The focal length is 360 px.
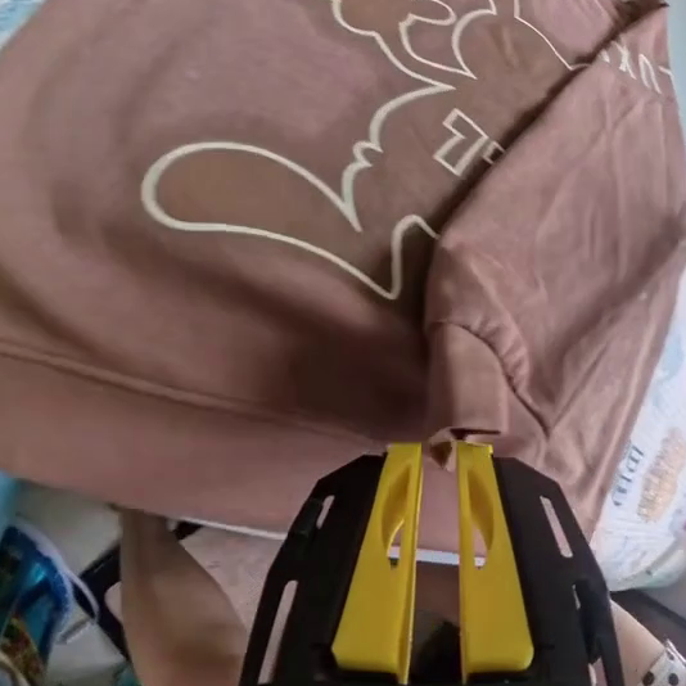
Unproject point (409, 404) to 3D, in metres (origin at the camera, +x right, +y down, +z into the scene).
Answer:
(0.042, 0.038, 0.225)

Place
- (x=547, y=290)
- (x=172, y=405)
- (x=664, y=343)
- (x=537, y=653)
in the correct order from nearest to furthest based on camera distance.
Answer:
(x=537, y=653), (x=172, y=405), (x=547, y=290), (x=664, y=343)

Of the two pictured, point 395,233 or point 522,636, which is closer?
point 522,636

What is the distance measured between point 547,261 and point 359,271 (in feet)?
0.571

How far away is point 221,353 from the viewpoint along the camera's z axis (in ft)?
0.630

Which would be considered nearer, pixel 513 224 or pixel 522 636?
pixel 522 636

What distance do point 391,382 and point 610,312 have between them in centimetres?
25.6

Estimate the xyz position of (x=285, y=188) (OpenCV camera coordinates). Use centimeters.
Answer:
(-3.4, -8.5, 19.5)

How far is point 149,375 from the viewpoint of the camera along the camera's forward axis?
18.1 centimetres

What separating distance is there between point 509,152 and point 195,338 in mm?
239

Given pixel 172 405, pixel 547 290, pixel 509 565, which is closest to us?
pixel 509 565

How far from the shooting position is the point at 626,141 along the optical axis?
30.1cm

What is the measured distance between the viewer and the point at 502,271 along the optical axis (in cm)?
25.2

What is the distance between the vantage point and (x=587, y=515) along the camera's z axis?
1.090ft

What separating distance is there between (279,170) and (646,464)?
60.6 cm

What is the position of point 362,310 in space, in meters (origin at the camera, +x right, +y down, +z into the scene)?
(0.011, -0.019, 0.213)

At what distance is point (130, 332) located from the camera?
0.177 m

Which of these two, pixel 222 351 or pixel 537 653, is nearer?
pixel 537 653

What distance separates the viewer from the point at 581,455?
312 millimetres

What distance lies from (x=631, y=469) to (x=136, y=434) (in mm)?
577

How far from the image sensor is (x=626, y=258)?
30.5 cm

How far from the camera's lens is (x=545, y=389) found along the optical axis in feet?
0.883

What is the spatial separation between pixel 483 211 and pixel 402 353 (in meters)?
0.114
